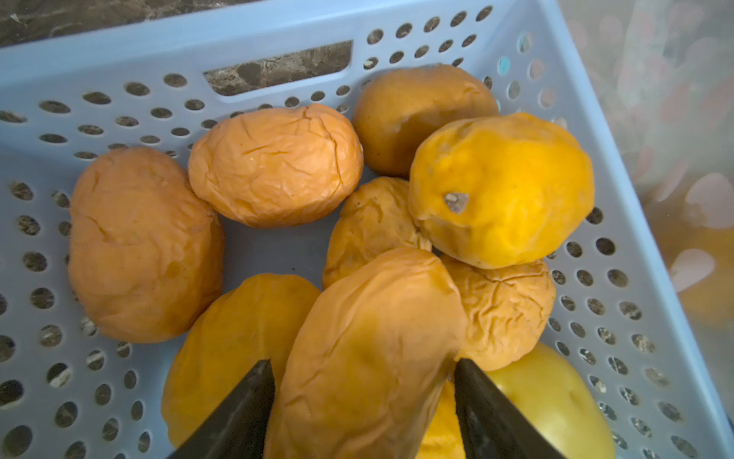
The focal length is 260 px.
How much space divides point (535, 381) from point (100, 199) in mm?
217

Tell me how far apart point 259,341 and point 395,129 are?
0.356ft

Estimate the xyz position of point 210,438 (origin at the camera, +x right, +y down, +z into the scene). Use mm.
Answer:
(-33, 42, 55)

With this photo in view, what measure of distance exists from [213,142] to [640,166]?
310 mm

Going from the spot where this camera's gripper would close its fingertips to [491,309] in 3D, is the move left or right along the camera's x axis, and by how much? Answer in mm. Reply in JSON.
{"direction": "right", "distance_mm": 56}

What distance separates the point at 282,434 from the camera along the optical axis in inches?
2.70

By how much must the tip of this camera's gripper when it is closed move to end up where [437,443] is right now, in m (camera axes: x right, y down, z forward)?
(0.031, 0.035, 0.014)

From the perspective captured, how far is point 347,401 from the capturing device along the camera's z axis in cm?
6.7

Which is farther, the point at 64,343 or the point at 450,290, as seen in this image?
the point at 64,343

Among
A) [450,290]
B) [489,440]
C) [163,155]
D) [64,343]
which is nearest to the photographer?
[489,440]

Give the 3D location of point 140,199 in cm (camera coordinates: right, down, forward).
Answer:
(-9.7, -1.2, 11.1)

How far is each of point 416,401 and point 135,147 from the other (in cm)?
15.8

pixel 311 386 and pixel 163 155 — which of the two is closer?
pixel 311 386

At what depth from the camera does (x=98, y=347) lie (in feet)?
0.383

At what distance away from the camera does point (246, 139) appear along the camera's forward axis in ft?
0.372

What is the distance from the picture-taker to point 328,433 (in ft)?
0.216

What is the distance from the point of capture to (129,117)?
0.371 ft

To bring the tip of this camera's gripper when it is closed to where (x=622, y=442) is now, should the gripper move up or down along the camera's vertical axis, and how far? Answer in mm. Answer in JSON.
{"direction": "down", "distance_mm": 59}

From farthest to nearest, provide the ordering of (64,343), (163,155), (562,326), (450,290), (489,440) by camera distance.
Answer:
1. (562,326)
2. (163,155)
3. (64,343)
4. (450,290)
5. (489,440)

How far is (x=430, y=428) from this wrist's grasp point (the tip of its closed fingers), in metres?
0.043

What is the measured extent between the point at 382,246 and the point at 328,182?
39 millimetres

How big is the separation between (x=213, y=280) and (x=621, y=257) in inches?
7.73

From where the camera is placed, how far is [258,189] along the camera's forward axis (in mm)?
119

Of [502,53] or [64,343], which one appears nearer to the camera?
[64,343]

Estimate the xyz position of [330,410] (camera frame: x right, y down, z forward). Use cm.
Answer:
(-0.9, 4.4, 6.7)

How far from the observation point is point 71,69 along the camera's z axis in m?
0.090

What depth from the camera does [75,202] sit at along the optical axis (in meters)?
0.110
